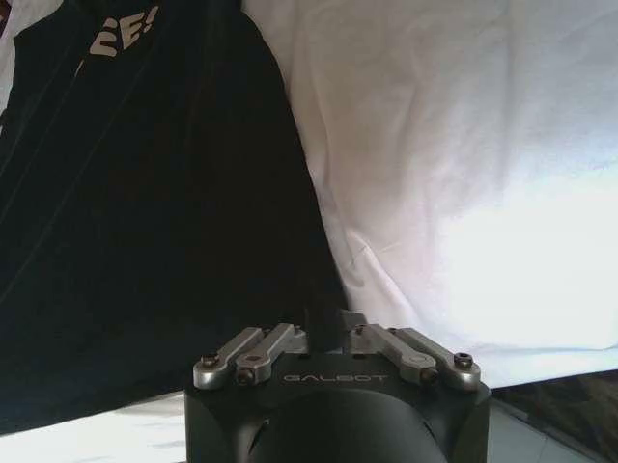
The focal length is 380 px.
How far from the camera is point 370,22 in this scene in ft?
0.86

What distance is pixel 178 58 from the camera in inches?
15.23

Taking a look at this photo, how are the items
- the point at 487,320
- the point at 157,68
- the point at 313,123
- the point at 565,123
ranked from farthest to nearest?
the point at 157,68 → the point at 313,123 → the point at 487,320 → the point at 565,123

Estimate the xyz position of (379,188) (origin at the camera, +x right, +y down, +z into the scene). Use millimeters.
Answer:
(48, -30, 243)

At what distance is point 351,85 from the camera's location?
0.861ft

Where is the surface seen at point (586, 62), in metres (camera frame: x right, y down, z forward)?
(0.149, -0.092, 0.197)

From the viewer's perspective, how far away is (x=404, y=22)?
0.819ft

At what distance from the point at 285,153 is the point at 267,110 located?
0.04 m

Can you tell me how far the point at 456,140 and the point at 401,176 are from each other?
3.8cm

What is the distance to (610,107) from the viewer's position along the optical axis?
0.629 feet

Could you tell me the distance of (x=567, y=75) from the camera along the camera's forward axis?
0.656 feet

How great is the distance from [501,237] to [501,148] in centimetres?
5.1

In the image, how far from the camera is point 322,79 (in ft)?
0.91

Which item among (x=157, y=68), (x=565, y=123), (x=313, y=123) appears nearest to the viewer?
(x=565, y=123)

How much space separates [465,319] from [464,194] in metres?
0.07

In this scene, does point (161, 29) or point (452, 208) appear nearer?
point (452, 208)

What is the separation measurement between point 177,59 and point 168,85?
30 mm

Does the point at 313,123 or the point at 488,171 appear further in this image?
the point at 313,123

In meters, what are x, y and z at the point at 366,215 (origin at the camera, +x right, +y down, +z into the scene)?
(0.041, -0.013, 0.246)

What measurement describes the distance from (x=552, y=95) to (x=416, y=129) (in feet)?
0.24

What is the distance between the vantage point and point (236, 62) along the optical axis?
1.148 ft

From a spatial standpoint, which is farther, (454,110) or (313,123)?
(313,123)

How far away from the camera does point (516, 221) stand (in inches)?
8.27
